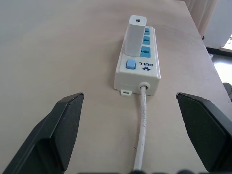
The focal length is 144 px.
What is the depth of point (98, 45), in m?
0.28
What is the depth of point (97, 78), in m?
0.21
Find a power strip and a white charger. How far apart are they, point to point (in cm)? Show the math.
Power strip: at (139, 70), depth ~ 17.8 cm
White charger: at (135, 35), depth ~ 17.5 cm
Gap across the image ~ 4.4 cm
Depth gap = 17.8 - 17.5 = 0.3 cm
Distance = sqrt(gap across the image**2 + depth gap**2) = sqrt(4.4**2 + 0.3**2) = 4.4 cm
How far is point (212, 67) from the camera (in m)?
0.26
